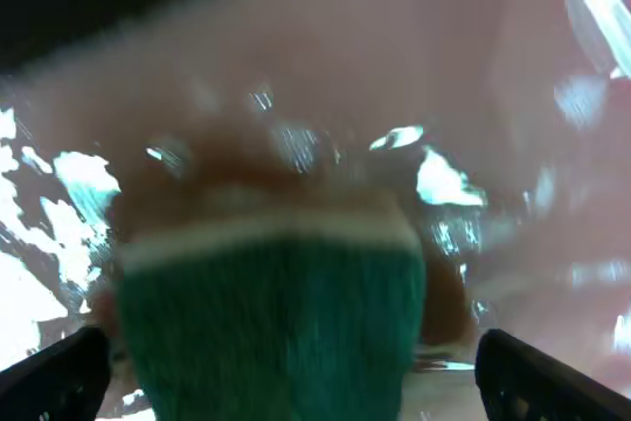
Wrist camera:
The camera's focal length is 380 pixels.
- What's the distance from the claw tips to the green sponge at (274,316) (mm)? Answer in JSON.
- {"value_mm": 21}
